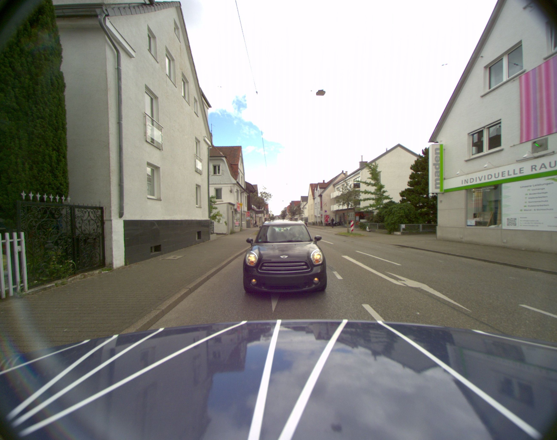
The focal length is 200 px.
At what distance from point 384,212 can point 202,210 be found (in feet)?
53.9

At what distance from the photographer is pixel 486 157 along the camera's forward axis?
10.0m

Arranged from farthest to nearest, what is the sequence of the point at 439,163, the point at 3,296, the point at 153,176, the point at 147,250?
the point at 439,163 → the point at 153,176 → the point at 147,250 → the point at 3,296

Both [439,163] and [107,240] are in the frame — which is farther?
[439,163]

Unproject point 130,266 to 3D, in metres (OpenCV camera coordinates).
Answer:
(-4.97, 1.46, 6.51)

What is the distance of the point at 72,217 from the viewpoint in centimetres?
523

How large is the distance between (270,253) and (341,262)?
440 cm

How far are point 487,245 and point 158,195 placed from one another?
628 inches

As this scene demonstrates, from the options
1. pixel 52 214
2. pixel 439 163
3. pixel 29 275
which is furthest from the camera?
pixel 439 163

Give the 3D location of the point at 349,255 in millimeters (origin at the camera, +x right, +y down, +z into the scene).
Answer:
(3210, 1534, 9020)

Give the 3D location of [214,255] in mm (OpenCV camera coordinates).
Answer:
(-3050, 1556, 9113)

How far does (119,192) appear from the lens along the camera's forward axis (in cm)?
597

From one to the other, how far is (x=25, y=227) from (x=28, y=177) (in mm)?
1093

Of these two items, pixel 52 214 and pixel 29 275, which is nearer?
pixel 29 275

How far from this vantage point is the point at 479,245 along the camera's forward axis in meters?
10.4

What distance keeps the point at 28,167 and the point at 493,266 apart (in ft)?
44.3

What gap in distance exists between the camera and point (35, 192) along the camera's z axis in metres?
4.29

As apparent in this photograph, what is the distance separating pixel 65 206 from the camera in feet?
15.6

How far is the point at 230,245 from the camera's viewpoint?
41.5 feet

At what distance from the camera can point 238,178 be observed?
2675 cm

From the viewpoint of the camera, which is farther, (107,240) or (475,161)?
(475,161)

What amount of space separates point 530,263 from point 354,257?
5829mm

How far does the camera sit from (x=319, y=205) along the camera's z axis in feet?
162
